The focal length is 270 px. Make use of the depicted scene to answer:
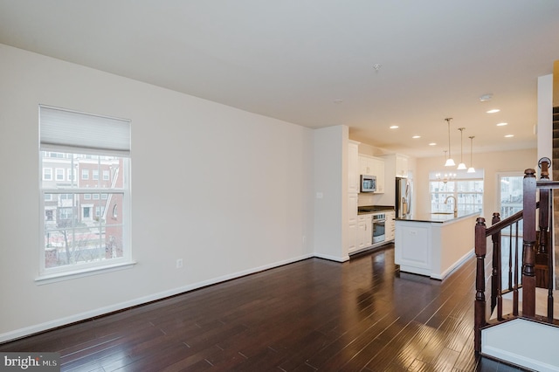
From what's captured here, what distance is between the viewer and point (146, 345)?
2.47 metres

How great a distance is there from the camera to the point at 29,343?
98.5 inches

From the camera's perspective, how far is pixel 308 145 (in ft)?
18.8

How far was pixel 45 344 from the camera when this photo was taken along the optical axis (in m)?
2.49

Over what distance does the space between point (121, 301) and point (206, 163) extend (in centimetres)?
202

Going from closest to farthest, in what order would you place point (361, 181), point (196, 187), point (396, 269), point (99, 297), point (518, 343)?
point (518, 343) → point (99, 297) → point (196, 187) → point (396, 269) → point (361, 181)

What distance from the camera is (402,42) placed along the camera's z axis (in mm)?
2414

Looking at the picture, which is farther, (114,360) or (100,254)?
(100,254)

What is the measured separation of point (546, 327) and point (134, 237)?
13.1 feet

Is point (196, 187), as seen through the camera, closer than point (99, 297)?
No

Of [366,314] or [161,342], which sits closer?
[161,342]

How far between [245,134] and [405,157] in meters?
5.91

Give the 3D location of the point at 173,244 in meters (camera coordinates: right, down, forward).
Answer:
(-1.41, 0.79, 3.64)

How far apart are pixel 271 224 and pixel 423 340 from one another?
295 centimetres

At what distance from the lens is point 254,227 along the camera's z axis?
15.4 feet

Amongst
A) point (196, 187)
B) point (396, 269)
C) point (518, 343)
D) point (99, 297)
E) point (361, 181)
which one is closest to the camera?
point (518, 343)

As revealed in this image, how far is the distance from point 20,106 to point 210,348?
289 centimetres

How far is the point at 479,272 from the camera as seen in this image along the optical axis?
2.43m

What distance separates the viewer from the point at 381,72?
3.03 m

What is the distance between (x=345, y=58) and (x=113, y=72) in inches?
101

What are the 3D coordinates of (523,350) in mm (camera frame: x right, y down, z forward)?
(1941, 1309, 2174)

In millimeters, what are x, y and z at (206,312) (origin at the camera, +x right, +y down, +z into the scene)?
(-839, 1451, 3145)

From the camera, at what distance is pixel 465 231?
5625 mm
